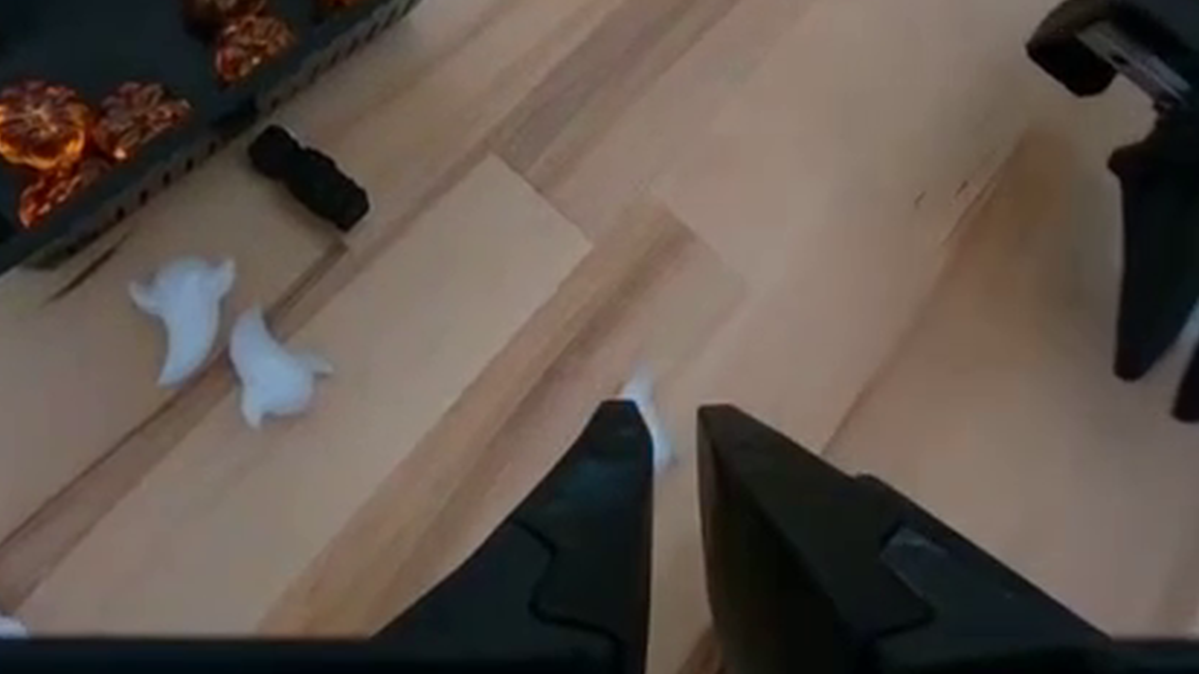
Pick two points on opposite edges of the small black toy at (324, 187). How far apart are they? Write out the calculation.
True span ≈ 3.5 cm
Endpoints: (259, 137), (363, 217)
Span in pixels = √((363 − 259)² + (217 − 137)²) = 131 px
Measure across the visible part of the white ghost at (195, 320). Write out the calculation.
True span ≈ 2.5 cm
Endpoints: (176, 263), (208, 357)
Span in pixels = √((208 − 176)² + (357 − 263)²) = 99 px
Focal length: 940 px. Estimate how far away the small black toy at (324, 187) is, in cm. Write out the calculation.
Distance from the camera = focal length × true span / span in pixels = 940 × 3.5 / 131 = 25.1 cm
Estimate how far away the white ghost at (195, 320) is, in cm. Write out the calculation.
Distance from the camera = focal length × true span / span in pixels = 940 × 2.5 / 99 = 23.7 cm
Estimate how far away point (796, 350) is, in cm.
29.4
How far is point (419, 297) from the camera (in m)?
0.261
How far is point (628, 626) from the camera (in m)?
0.064
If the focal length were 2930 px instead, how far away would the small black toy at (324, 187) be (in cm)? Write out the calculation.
Distance from the camera = focal length × true span / span in pixels = 2930 × 3.5 / 131 = 78.3 cm
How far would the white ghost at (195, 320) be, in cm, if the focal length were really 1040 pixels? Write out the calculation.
Distance from the camera = focal length × true span / span in pixels = 1040 × 2.5 / 99 = 26.3 cm
